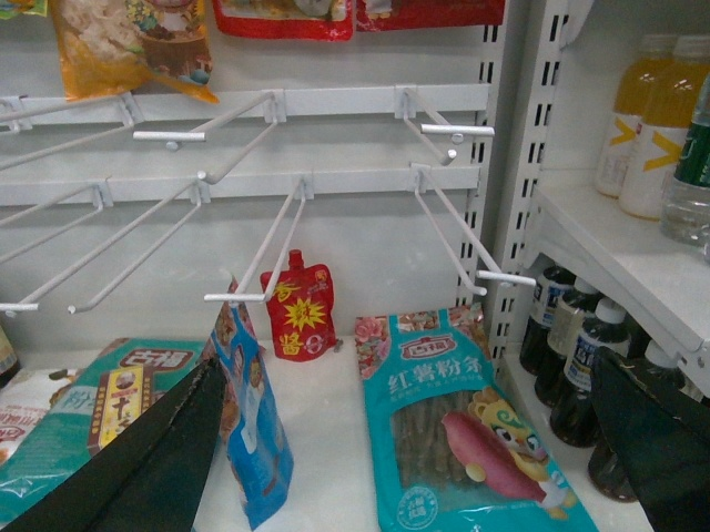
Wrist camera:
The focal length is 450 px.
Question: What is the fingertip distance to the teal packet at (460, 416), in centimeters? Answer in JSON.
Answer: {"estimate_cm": 44.1}

